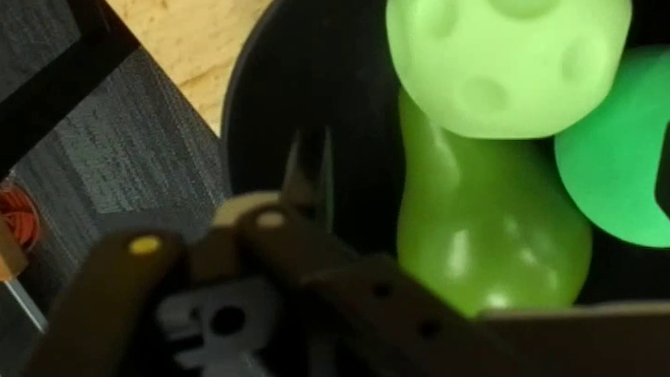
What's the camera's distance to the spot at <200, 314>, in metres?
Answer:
0.108
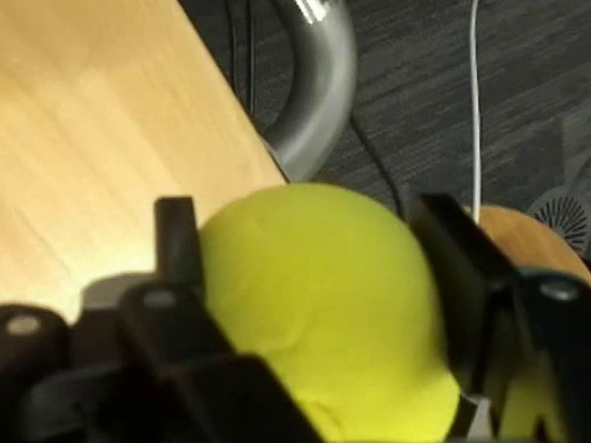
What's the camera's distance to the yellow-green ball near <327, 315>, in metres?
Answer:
0.142
